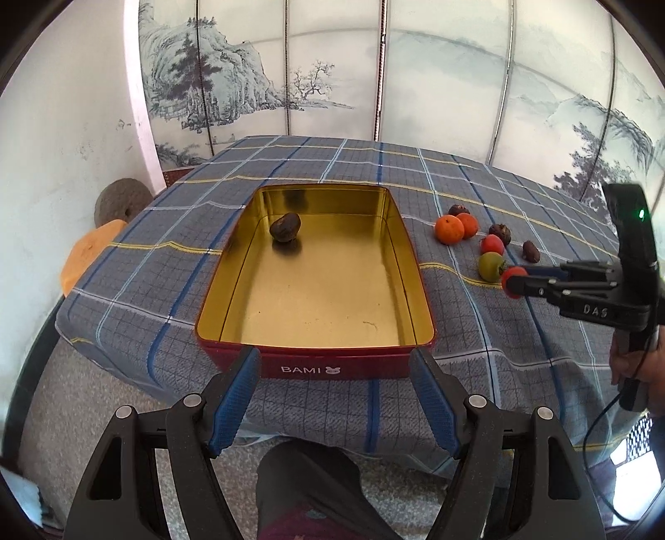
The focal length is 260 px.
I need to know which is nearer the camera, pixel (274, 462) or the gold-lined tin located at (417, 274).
gold-lined tin located at (417, 274)
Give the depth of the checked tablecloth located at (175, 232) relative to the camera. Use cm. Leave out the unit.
32.7
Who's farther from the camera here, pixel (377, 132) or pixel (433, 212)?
pixel (377, 132)
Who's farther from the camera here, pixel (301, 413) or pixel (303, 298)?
pixel (303, 298)
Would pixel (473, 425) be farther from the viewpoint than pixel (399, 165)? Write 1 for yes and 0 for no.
0
